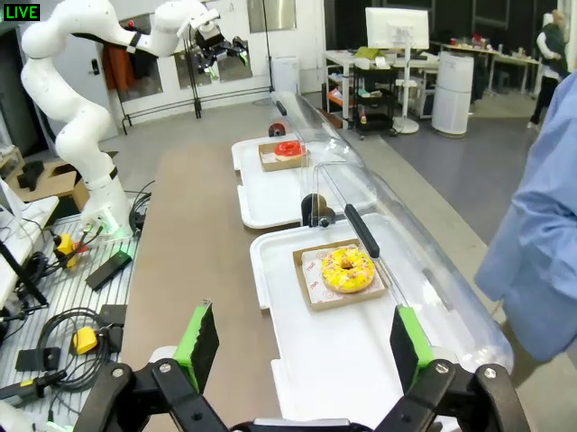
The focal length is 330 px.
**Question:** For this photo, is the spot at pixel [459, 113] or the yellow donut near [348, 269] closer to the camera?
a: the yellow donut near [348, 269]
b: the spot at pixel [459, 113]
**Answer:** a

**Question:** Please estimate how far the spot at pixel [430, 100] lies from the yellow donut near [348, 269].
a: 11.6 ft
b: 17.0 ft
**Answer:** a

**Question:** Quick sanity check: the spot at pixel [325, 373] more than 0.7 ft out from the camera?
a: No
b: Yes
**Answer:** b

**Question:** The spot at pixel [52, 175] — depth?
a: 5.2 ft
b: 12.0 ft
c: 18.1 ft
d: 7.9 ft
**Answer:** d

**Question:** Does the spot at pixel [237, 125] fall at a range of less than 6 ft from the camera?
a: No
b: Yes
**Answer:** a

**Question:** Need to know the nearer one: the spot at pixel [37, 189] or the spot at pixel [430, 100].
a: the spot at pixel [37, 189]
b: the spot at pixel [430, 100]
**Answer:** a

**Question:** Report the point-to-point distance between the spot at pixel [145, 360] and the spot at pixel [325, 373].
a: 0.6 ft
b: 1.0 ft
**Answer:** b

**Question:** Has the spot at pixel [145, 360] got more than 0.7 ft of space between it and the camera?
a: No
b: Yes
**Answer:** b

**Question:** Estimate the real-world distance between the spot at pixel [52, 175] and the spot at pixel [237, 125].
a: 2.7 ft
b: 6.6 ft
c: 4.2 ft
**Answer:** b

